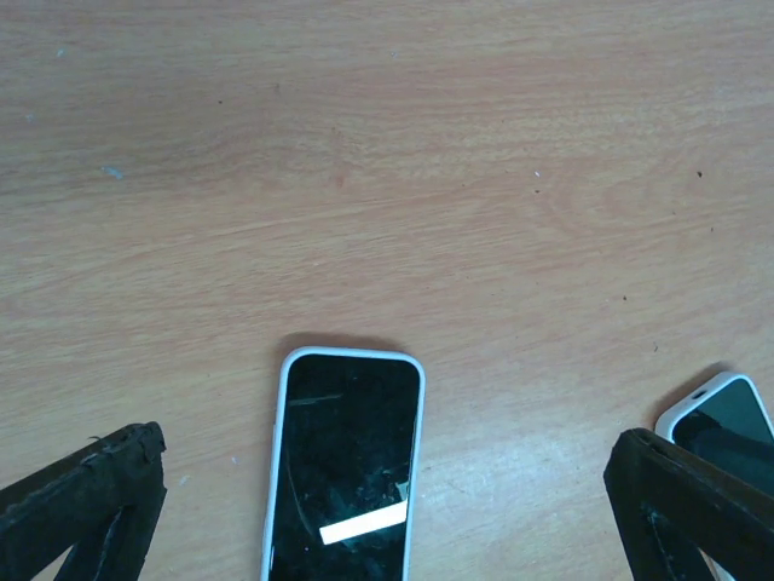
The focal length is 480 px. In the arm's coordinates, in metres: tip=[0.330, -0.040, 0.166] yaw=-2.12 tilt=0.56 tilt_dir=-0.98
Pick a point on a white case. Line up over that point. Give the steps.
White case: pixel (334, 351)
Where the gripper would land: (313, 367)
Offset right in the image: about 0.010 m
Offset up in the image: about 0.008 m
Image right, in the arm's axes = (cos(yaw), sin(yaw)) = (cos(-2.12), sin(-2.12)) = (-0.522, -0.853)
Image up, in the arm's axes = (-sin(yaw), cos(yaw)) = (0.853, -0.522)
Move = offset right * image right + offset up * image up = 0.010 * (-0.522, -0.853) + 0.008 * (0.853, -0.522) = (0.002, -0.013) m
Goal = tip + move = (0.330, -0.040) + (0.002, -0.013) = (0.332, -0.053) m
Distance to move = sqrt(0.002^2 + (-0.013)^2) = 0.013 m
Lined up already (within 0.02 m)? 0.013 < 0.02, so yes
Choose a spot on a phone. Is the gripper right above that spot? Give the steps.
Phone: pixel (347, 426)
Where the gripper would land: (313, 367)
Offset right in the image: about 0.018 m
Offset up in the image: about -0.030 m
Image right, in the arm's axes = (cos(yaw), sin(yaw)) = (cos(-2.12), sin(-2.12)) = (-0.522, -0.853)
Image up, in the arm's axes = (-sin(yaw), cos(yaw)) = (0.853, -0.522)
Move = offset right * image right + offset up * image up = 0.018 * (-0.522, -0.853) + (-0.030) * (0.853, -0.522) = (-0.035, 0.000) m
Goal = tip + move = (0.330, -0.040) + (-0.035, 0.000) = (0.295, -0.040) m
Distance to move = sqrt((-0.035)^2 + 0.000^2) = 0.035 m
Lined up (within 0.02 m)? 0.035 >= 0.02, so no
